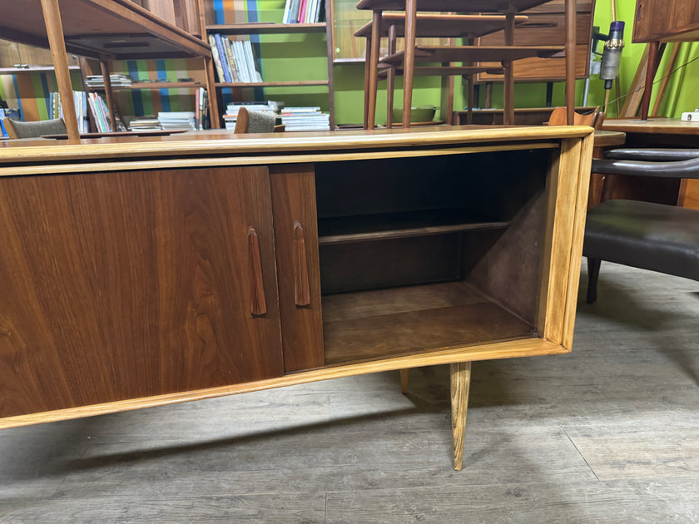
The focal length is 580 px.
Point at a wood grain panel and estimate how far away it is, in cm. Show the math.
Pixel: (286, 219)
Opposite edges: (291, 164), (303, 368)
Size in pixels = sqrt((303 - 291)^2 + (368 - 164)^2) = 204 px
Real size: about 43.9 cm
Depth = focal length * real size / size in pixels = 580 * 43.9 / 204 = 124.8 cm
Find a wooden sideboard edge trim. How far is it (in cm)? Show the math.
Pixel: (577, 240)
Opposite edges: (567, 347), (588, 137)
Size in pixels = sqrt((588 - 567)^2 + (347 - 137)^2) = 211 px
Real size: about 47.9 cm
Depth = focal length * real size / size in pixels = 580 * 47.9 / 211 = 131.7 cm
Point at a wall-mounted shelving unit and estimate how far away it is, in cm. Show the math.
Pixel: (278, 32)
Opposite edges: (211, 66), (331, 55)
Size in pixels = sqrt((331 - 211)^2 + (66 - 55)^2) = 121 px
Real size: about 72.4 cm
Depth = focal length * real size / size in pixels = 580 * 72.4 / 121 = 347.0 cm
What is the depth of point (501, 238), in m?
1.542
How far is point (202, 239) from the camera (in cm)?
117.6
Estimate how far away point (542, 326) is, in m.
1.406
